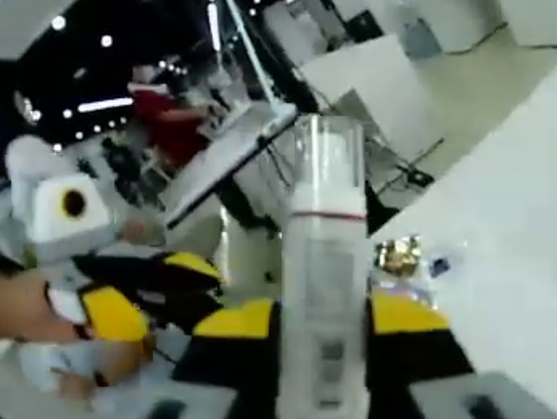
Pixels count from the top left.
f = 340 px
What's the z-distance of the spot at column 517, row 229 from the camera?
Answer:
about 0.285 metres
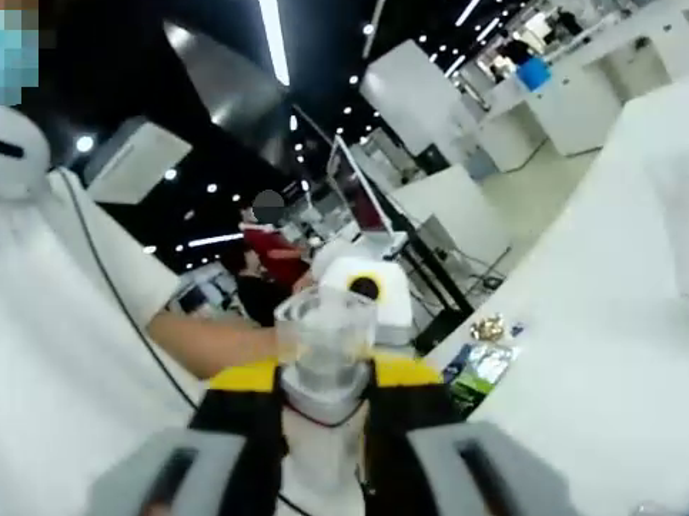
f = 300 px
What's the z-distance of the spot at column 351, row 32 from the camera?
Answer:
about 3.134 metres
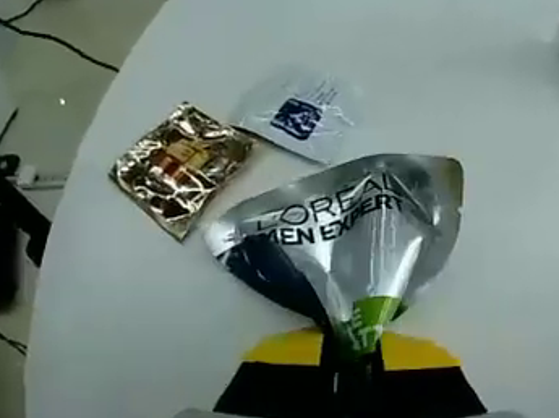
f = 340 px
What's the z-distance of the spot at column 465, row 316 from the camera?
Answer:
about 0.120 metres
